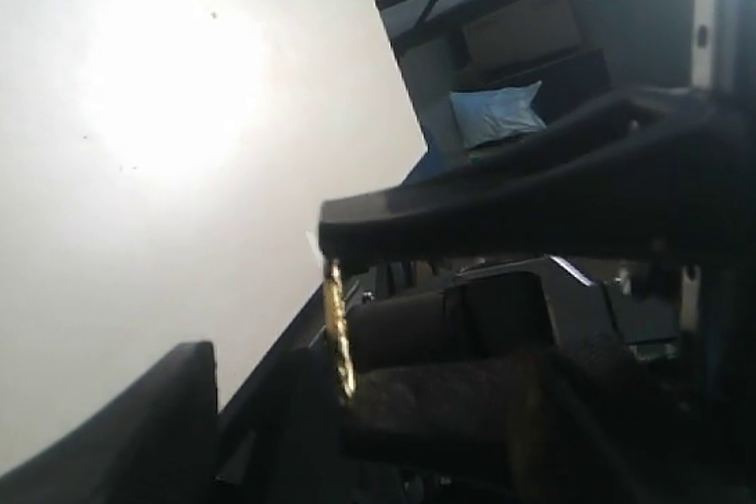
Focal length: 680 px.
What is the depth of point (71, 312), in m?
0.336
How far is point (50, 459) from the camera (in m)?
0.078
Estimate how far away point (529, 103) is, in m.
3.289
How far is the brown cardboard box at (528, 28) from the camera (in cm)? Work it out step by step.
Real size ≈ 51.4 cm
Endpoints: (469, 47), (572, 15)
Size in pixels = sqrt((572 - 469)^2 + (47 - 15)^2) = 108 px
Depth = focal length * real size / size in pixels = 680 * 51.4 / 108 = 323.6 cm
